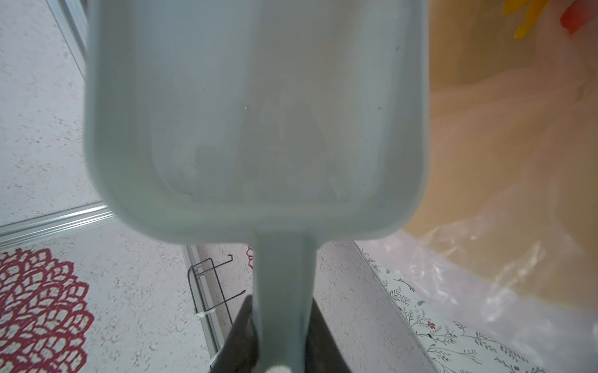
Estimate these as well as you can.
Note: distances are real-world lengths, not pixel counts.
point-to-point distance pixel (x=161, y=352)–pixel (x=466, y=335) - 52.9 cm
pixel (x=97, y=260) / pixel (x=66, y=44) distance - 37.8 cm
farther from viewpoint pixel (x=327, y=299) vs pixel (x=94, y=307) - pixel (x=327, y=299)
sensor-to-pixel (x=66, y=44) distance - 24.3 cm
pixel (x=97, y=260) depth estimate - 40.8 cm
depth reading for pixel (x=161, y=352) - 36.8 cm
